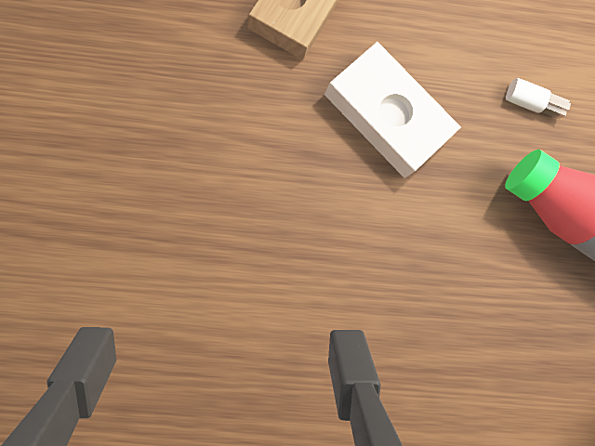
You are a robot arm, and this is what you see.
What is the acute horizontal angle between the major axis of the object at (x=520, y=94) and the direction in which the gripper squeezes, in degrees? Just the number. 20
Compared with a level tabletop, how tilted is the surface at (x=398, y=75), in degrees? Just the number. 0
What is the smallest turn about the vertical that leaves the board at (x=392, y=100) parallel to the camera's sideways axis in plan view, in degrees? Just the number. 46
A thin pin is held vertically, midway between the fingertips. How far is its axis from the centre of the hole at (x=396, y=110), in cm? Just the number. 16.8
